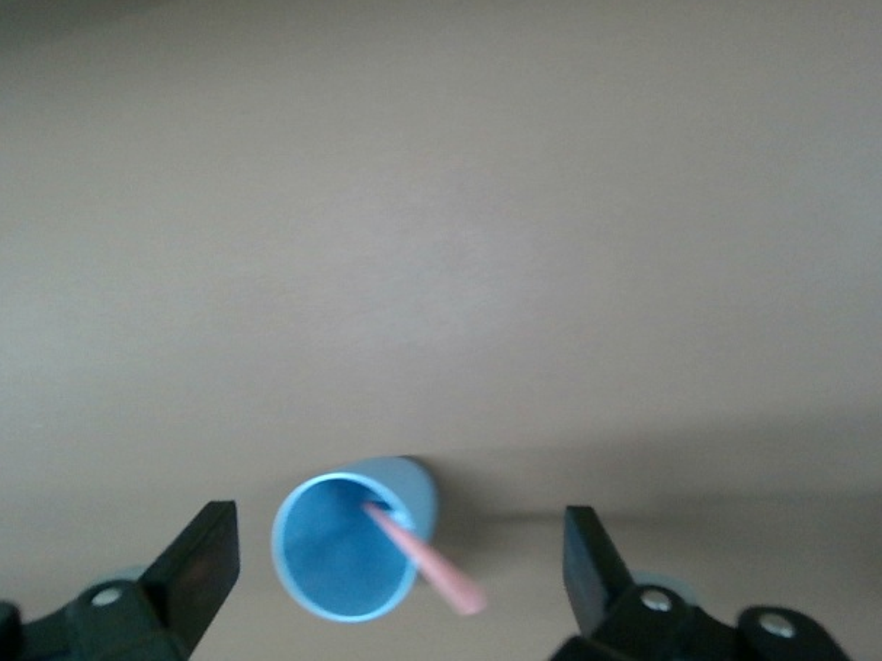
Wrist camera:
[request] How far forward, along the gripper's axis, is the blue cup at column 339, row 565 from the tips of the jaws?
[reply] 15.1 cm.
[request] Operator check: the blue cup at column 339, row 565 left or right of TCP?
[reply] Left.
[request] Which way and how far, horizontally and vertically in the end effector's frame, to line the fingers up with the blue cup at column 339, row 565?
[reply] Left 4.9 cm; down 10.5 cm.
